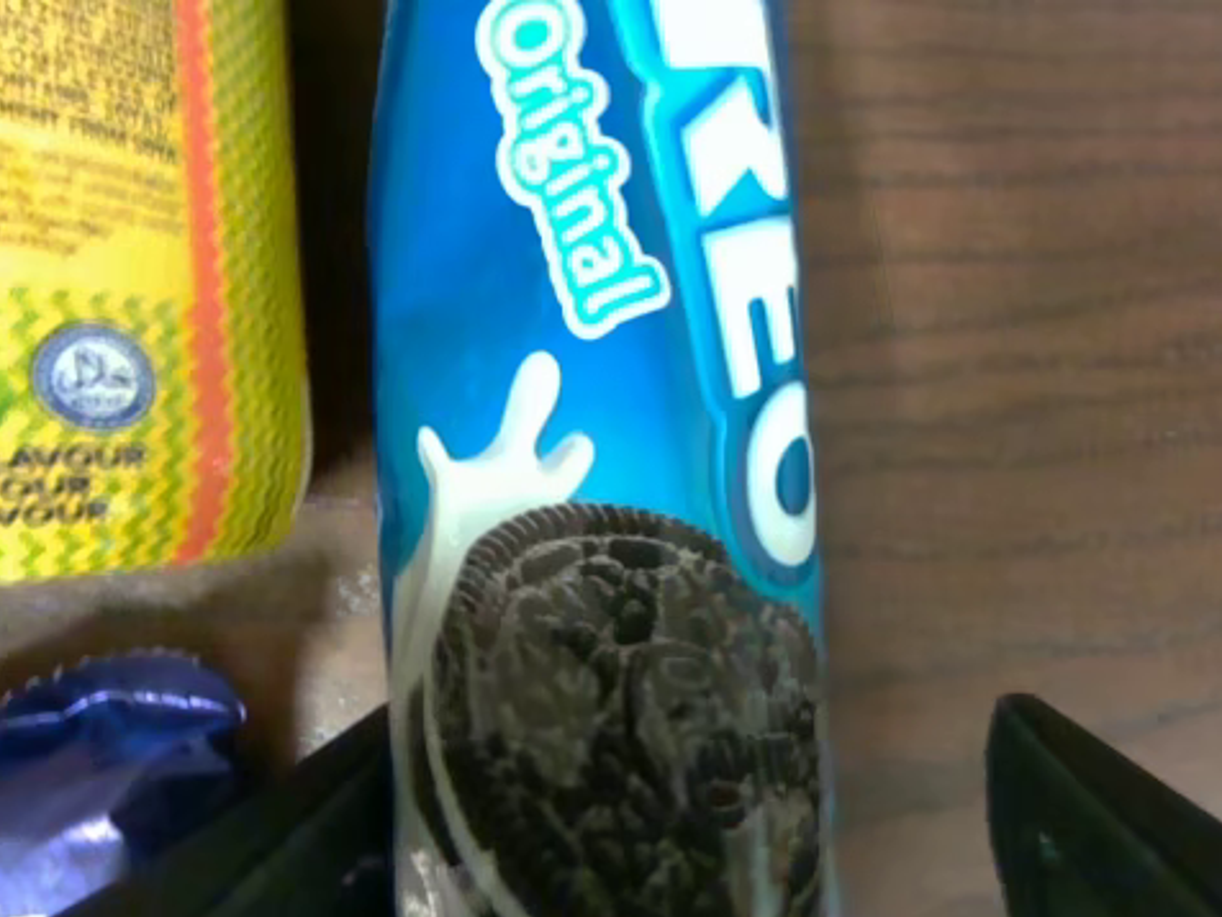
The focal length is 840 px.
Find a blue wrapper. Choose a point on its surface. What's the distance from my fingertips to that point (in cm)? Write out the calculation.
Where the fingertips would meet: at (696, 764), depth ≈ 9.5 cm
Blue wrapper: at (599, 561), depth ≈ 6.7 cm
Ahead = object depth - fingertip depth = 6.7 - 9.5 = -2.8 cm
Right of the fingertips ≈ -0.8 cm
Down from the fingertips ≈ -2.7 cm
Straight-line distance = √(ahead² + right² + down²) = √((-2.8)² + (-0.8)² + (-2.7)²) = 4.0 cm
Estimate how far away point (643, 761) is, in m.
0.065
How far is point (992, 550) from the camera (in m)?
0.115
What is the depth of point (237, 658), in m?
0.102
